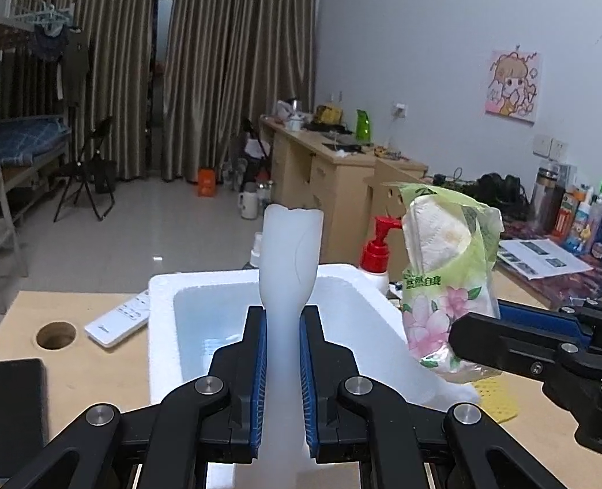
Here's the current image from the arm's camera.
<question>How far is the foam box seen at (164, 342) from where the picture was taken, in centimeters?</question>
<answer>19.2cm</answer>
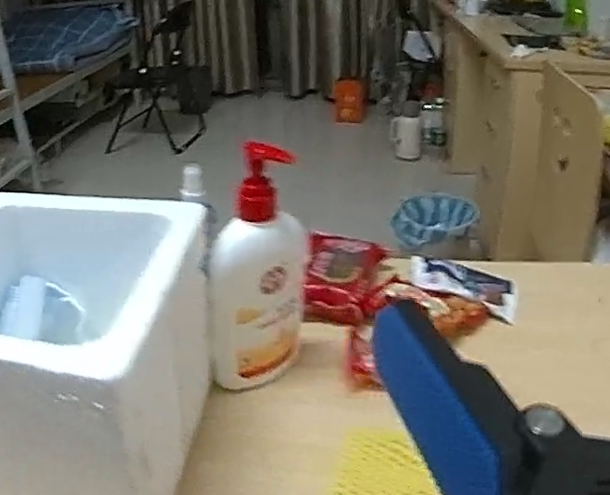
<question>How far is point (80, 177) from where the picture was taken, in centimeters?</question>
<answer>259.4cm</answer>
